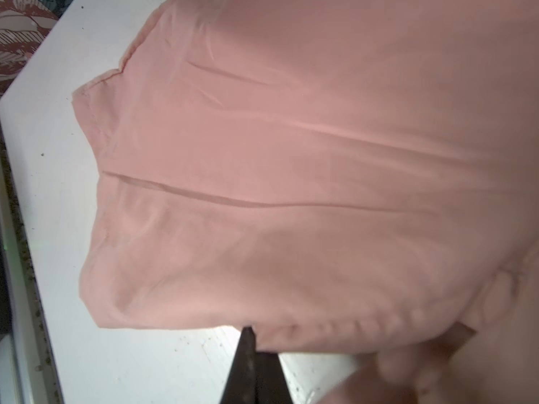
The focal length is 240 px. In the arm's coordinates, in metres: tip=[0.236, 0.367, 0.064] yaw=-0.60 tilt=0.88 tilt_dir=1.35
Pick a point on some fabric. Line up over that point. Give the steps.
Fabric: at (347, 145)
Going straight down, the gripper lands at: (281, 324)
Gap right in the picture ~ 0.043 m
Gap up in the picture ~ 0.086 m
Picture right, in the arm's axes = (cos(yaw), sin(yaw)) = (cos(-0.60), sin(-0.60)) = (0.825, -0.565)
Picture up, in the arm's axes = (-sin(yaw), cos(yaw)) = (0.565, 0.825)
Move = gap right * picture right + gap up * picture up = 0.043 * (0.825, -0.565) + 0.086 * (0.565, 0.825) = (0.084, 0.047) m
Target = tip + move = (0.236, 0.367) + (0.084, 0.047) = (0.320, 0.414) m
Distance to move = sqrt(0.084**2 + 0.047**2) = 0.096 m
Lined up before moving (within 0.02 m)? 0.096 >= 0.02, so no
